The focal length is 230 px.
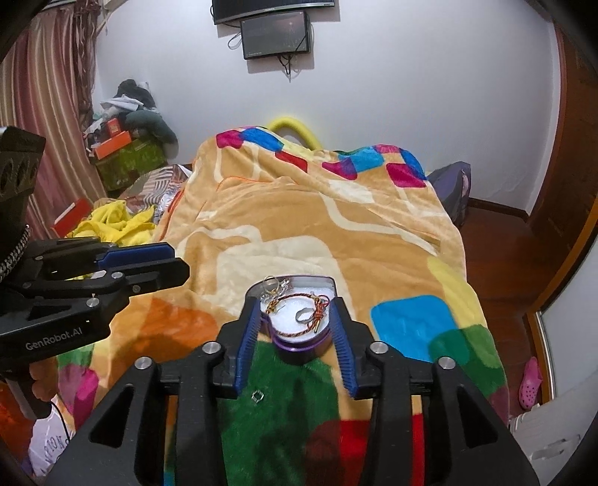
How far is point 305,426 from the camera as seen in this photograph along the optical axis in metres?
0.15

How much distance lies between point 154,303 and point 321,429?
234mm

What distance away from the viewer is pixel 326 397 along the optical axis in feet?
0.57

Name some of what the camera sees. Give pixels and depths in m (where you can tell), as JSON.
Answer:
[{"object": "red-orange braided bracelet", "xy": [299, 299]}, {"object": "purple heart-shaped jewelry box", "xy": [299, 349], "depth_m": 0.190}]

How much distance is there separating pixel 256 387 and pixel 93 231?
67.4 cm

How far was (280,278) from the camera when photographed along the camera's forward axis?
0.27 meters

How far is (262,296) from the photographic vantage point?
0.26 meters

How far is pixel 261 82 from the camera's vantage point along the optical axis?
46.63 inches

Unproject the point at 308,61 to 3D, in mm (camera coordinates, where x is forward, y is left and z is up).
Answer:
(1047, -100, 1106)

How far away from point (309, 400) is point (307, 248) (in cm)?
21.2

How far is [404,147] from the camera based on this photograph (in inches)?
50.59

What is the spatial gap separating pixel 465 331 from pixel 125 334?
39.5 cm

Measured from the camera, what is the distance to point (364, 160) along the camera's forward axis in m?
0.70

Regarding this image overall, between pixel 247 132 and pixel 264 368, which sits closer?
pixel 264 368

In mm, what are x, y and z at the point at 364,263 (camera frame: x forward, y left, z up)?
(303, -100, -21)

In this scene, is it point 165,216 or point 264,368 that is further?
point 165,216

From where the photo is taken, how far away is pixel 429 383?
0.199ft

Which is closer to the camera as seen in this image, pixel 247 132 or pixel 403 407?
pixel 403 407
